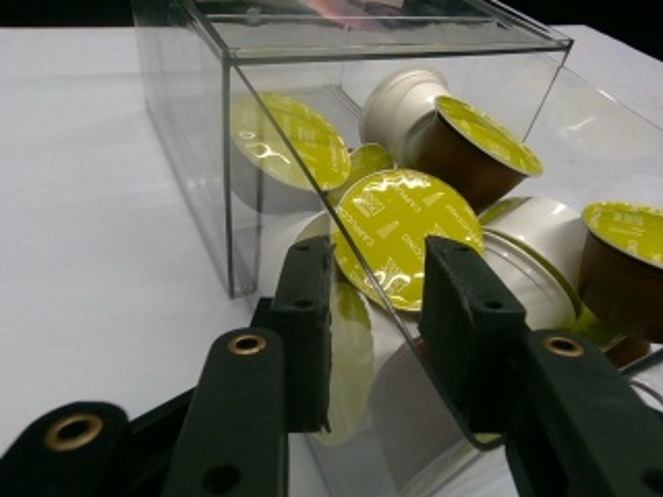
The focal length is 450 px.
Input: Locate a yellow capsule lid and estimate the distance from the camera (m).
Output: column 407, row 222, 0.156m
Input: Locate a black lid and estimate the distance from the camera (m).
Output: I can't answer that: there isn't a black lid in the photo.
